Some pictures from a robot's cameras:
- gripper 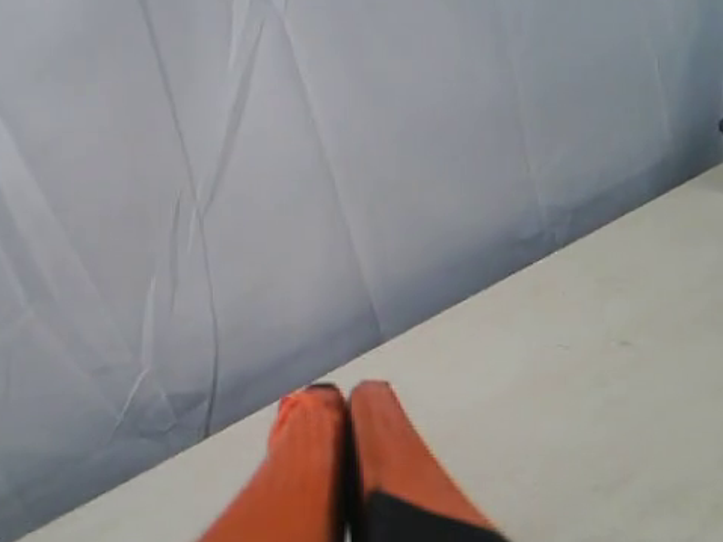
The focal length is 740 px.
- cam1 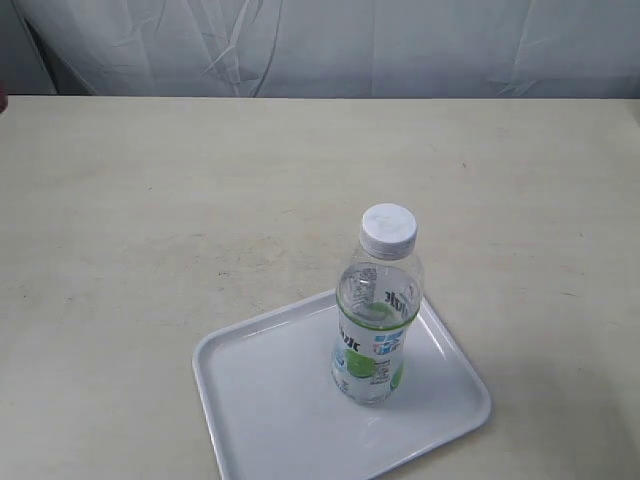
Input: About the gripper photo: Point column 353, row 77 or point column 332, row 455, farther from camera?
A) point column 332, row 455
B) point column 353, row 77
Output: B) point column 353, row 77
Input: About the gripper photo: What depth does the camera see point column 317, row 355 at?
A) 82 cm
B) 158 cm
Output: A) 82 cm
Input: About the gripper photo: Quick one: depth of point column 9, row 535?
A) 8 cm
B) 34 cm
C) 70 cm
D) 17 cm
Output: C) 70 cm
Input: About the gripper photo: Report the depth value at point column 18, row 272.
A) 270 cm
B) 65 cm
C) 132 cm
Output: B) 65 cm
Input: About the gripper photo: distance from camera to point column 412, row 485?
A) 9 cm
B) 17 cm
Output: A) 9 cm
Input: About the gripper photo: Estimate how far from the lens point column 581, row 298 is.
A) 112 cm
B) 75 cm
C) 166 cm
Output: B) 75 cm
